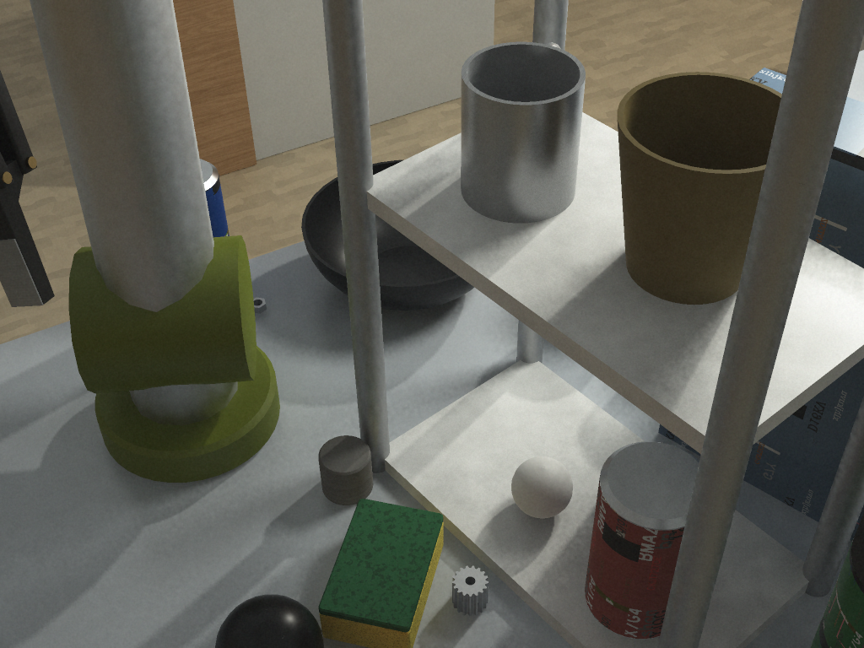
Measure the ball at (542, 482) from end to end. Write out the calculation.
Physical span ≈ 4.1 cm
Opposite edges: (542, 456), (542, 517)
Span in pixels = 517 − 456 = 61 px
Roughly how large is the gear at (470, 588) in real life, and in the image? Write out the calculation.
Physical span ≈ 3.1 cm
Opposite edges: (470, 568), (470, 616)
Span in pixels = 616 − 568 = 48 px
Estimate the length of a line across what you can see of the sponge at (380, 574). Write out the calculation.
Physical span ≈ 6.4 cm
Opposite edges: (336, 561), (430, 589)
Span in pixels = √((430 − 336)² + (589 − 561)²) = 98 px
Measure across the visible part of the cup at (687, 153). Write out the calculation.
Physical span ≈ 11.8 cm
Opposite edges: (655, 296), (706, 72)
Span in pixels = √((706 − 655)² + (296 − 72)²) = 230 px
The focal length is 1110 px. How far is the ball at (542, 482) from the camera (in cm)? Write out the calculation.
Distance from the camera = focal length × physical span / span in pixels = 1110 × 4.1 / 61 = 74.6 cm
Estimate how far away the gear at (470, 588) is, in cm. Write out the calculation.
Distance from the camera = focal length × physical span / span in pixels = 1110 × 3.1 / 48 = 71.7 cm
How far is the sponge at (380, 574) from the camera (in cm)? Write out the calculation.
Distance from the camera = focal length × physical span / span in pixels = 1110 × 6.4 / 98 = 72.5 cm
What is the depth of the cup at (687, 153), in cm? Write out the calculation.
Distance from the camera = focal length × physical span / span in pixels = 1110 × 11.8 / 230 = 56.9 cm
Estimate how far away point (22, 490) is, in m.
0.824
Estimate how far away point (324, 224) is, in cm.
99.8
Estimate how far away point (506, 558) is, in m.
0.758
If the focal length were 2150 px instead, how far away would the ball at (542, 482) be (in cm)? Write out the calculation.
Distance from the camera = focal length × physical span / span in pixels = 2150 × 4.1 / 61 = 144.5 cm
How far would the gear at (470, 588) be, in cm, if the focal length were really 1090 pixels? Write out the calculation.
Distance from the camera = focal length × physical span / span in pixels = 1090 × 3.1 / 48 = 70.4 cm
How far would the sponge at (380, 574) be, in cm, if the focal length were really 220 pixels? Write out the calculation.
Distance from the camera = focal length × physical span / span in pixels = 220 × 6.4 / 98 = 14.4 cm
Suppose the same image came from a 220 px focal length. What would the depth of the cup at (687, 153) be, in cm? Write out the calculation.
Distance from the camera = focal length × physical span / span in pixels = 220 × 11.8 / 230 = 11.3 cm
